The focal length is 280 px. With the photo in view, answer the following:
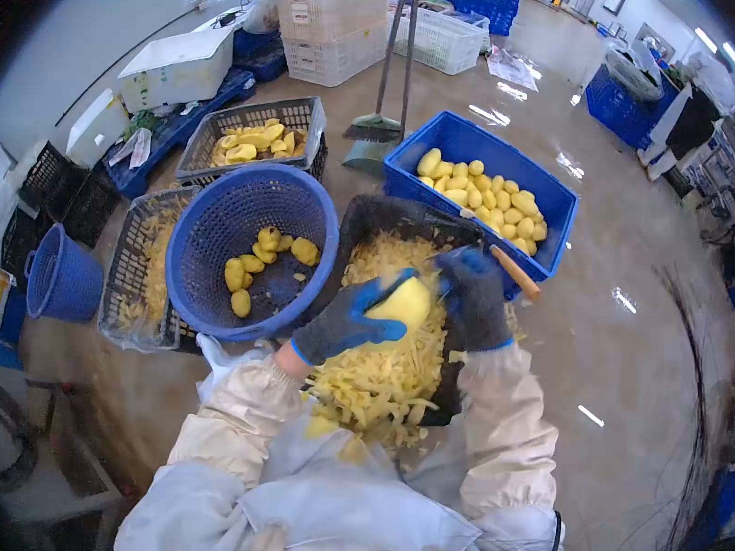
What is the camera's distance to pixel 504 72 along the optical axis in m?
1.549

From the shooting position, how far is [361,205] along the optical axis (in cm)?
70.7

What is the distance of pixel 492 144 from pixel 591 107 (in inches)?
69.48

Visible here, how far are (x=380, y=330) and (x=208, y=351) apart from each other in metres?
0.320

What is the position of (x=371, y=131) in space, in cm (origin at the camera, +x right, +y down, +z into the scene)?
(1.1, -59.8, 106.0)

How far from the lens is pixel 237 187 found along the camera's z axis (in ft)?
2.310

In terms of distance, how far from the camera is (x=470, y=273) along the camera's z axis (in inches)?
13.31

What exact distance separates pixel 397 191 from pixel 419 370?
0.517 m

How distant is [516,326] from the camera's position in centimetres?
91.9

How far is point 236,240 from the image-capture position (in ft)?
2.820

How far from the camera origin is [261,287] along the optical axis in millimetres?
935

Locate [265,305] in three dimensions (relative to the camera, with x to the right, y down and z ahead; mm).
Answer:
(-339, 97, 888)

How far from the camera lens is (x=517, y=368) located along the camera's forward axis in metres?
0.300

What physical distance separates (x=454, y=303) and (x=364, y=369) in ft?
1.049

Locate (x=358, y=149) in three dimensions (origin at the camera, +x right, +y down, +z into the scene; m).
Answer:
(-0.045, -0.554, 1.153)

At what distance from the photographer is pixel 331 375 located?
56.8 centimetres

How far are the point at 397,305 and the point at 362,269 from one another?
447mm

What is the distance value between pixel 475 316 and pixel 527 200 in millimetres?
840
